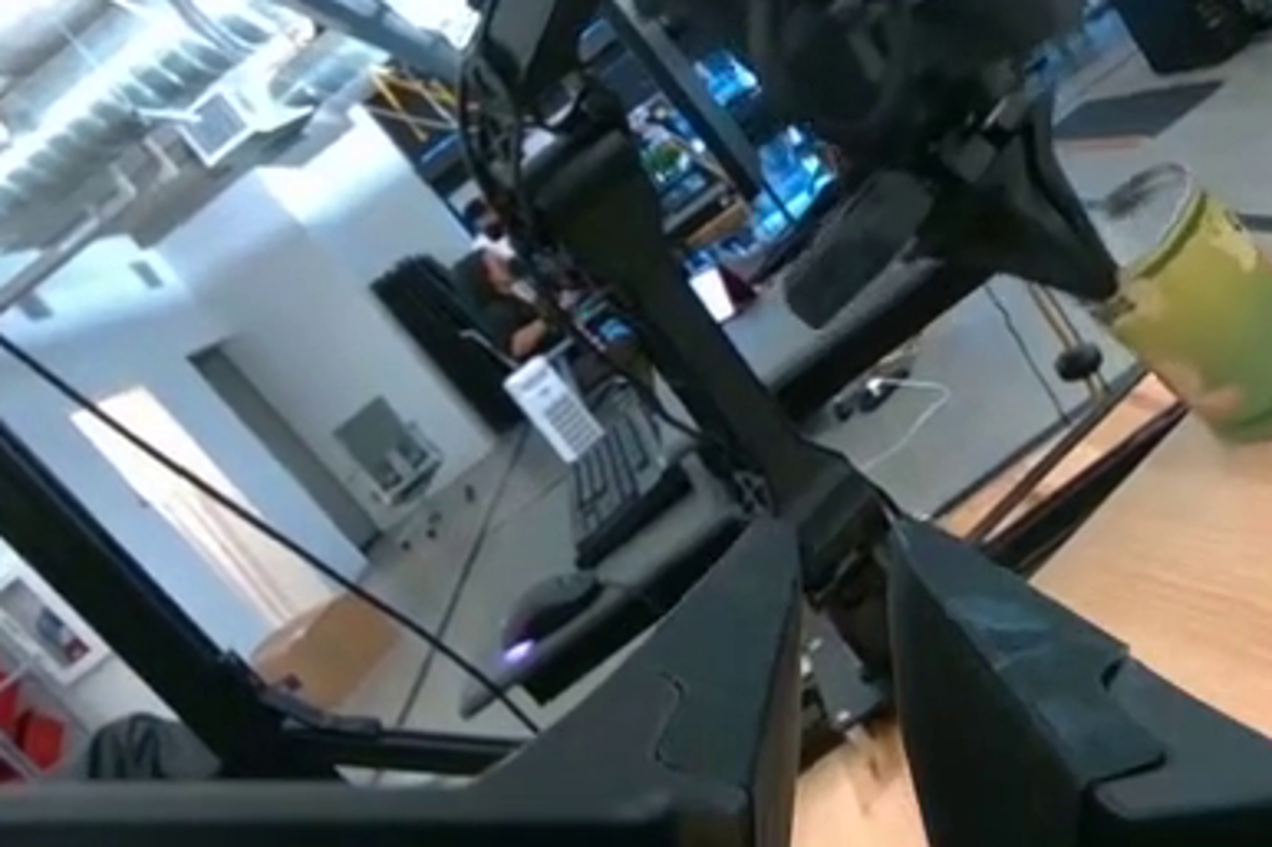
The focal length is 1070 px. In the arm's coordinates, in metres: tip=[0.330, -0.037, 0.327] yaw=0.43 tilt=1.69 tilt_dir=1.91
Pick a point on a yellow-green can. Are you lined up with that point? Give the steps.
Yellow-green can: at (1217, 321)
Going straight down, the gripper lands: below the image
Offset right in the image ≈ 0.124 m
Offset up in the image ≈ 0.301 m
Image right, in the arm's axes = (cos(yaw), sin(yaw)) = (cos(0.43), sin(0.43)) = (0.909, 0.417)
Image up, in the arm's axes = (-sin(yaw), cos(yaw)) = (-0.417, 0.909)
Move = offset right * image right + offset up * image up = 0.124 * (0.909, 0.417) + 0.301 * (-0.417, 0.909) = (-0.013, 0.325) m
New position = tip + move = (0.330, -0.037) + (-0.013, 0.325) = (0.317, 0.288) m
Length of the move = sqrt((-0.013)^2 + 0.325^2) = 0.325 m
Lined up (within 0.02 m)? 0.325 >= 0.02, so no
